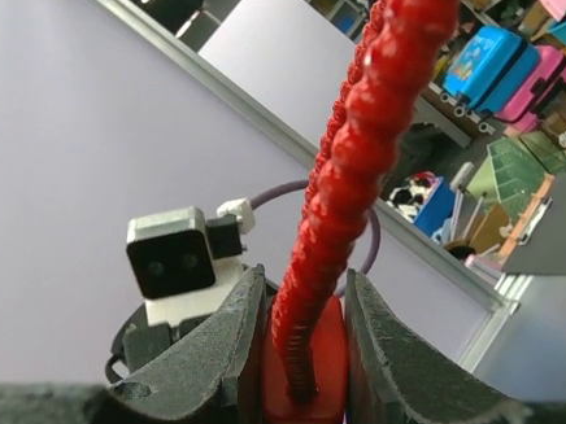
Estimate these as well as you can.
**Question:** what depth is the spot at pixel <207, 204> at
Roughly is fine. Reply in plain English.
**Answer:** The photo places the spot at pixel <207, 204> at a depth of 83 cm.

**Question:** What depth would a depth sensor at the camera report for the spot at pixel <469, 205>? Roughly is fine. Reply in plain English.
**Answer:** The spot at pixel <469, 205> appears at a camera distance of 229 cm.

**Question:** Estimate depth: the spot at pixel <488, 313>. Roughly is fine. Reply in plain English.
**Answer:** The camera sees the spot at pixel <488, 313> at a depth of 89 cm.

**Question:** Which one is more distant from the lens: the spot at pixel <414, 385> or the spot at pixel <266, 160>? Reply in plain English.
**Answer:** Of the spot at pixel <414, 385> and the spot at pixel <266, 160>, the more distant from the viewpoint is the spot at pixel <266, 160>.

**Question:** Depth of the spot at pixel <277, 38> from the viewer? Roughly is fine. Reply in plain English.
**Answer:** The camera sees the spot at pixel <277, 38> at a depth of 370 cm.

**Question:** How far away from the viewer does the spot at pixel <370, 166> sit? Roughly is fine. Reply in plain English.
**Answer:** The spot at pixel <370, 166> has a depth from the camera of 7 cm.

